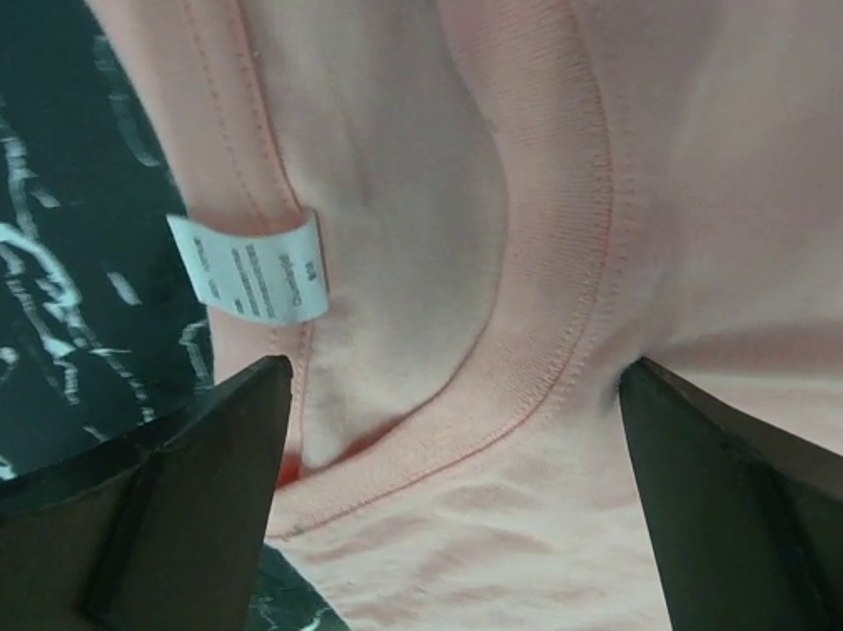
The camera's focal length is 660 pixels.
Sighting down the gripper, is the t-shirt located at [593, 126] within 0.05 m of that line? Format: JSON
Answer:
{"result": false}
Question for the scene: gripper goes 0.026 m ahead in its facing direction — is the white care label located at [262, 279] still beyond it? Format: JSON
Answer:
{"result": false}
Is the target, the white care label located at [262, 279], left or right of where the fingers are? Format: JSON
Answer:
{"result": "left"}
